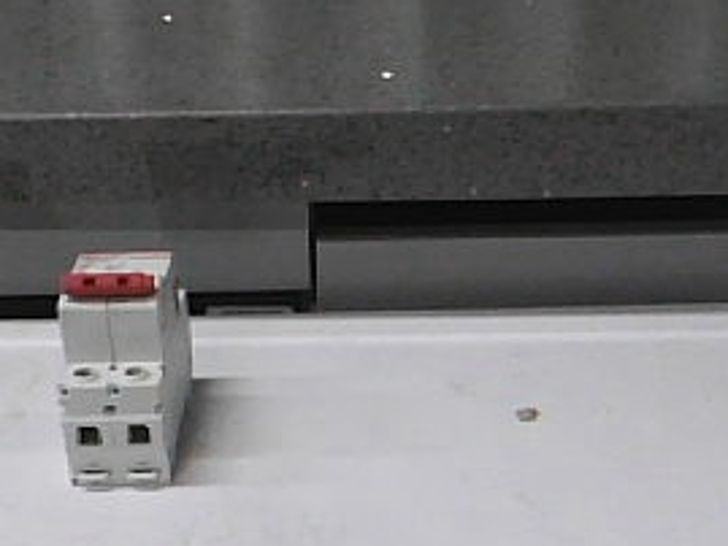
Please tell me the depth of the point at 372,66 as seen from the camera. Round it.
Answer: 23 in
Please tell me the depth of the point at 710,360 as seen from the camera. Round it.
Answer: 21 in
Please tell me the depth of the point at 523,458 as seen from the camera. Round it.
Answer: 19 in
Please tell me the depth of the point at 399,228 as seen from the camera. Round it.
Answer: 23 in
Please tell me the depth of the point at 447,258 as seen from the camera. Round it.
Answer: 23 in
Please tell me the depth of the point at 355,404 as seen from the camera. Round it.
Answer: 20 in
